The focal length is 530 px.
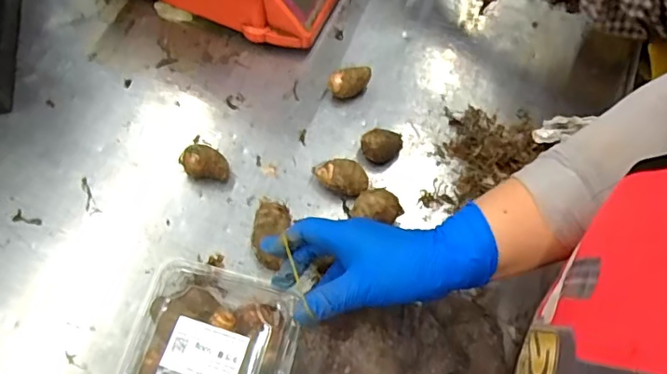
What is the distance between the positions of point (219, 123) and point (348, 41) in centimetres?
18.0

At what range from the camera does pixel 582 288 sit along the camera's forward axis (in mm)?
261

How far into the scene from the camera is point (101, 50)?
2.029 ft

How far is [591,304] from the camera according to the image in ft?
0.826

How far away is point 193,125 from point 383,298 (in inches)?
12.31

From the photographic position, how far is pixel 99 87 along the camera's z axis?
60.3cm

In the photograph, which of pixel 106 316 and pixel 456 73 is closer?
pixel 106 316

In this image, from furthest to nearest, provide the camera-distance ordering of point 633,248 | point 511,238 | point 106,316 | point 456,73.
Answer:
point 456,73 → point 106,316 → point 511,238 → point 633,248

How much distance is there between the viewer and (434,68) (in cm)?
61.9

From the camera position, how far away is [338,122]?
1.927ft

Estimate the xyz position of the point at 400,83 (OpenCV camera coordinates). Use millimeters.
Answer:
(77, -120, 608)

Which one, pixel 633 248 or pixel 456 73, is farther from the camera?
pixel 456 73

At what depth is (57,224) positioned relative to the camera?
53.1cm

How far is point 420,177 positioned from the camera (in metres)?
0.560

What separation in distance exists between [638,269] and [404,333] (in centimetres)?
26.5

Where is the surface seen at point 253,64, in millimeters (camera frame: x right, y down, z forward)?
(-92, -142, 612)

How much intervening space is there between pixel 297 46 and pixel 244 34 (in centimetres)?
6.3

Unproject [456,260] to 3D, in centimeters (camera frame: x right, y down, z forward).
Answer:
(8.7, 5.3, 37.6)

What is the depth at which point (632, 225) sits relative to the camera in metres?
0.251

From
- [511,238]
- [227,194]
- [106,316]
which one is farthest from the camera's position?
[227,194]

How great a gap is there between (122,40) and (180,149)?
165 millimetres

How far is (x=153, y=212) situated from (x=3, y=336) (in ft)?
0.567
